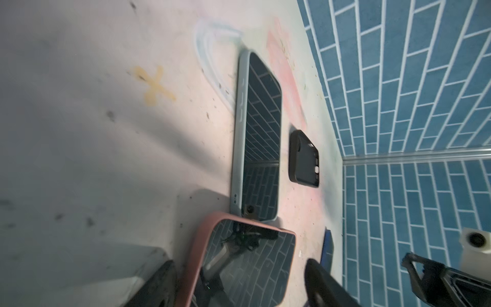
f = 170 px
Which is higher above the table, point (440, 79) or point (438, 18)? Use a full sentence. Of point (440, 79) and point (438, 18), point (440, 79) is higher.
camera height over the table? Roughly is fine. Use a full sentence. The camera is 9 centimeters above the table.
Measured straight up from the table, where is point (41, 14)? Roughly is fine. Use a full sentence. Point (41, 14) is 0 centimeters above the table.
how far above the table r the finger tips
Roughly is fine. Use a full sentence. The tool tip's height over the table is 3 centimeters.
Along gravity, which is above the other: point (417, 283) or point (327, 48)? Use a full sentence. Of point (417, 283) and point (327, 48), point (417, 283) is higher.
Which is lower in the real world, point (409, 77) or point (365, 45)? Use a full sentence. The one that's lower is point (365, 45).
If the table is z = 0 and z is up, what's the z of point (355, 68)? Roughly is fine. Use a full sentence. Measured up from the table, point (355, 68) is at 8 centimeters.
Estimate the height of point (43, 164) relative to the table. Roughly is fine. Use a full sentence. Measured up from the table, point (43, 164) is at 0 centimeters.
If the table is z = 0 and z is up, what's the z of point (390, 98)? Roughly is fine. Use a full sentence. Relative to the table, the height of point (390, 98) is 15 centimeters.
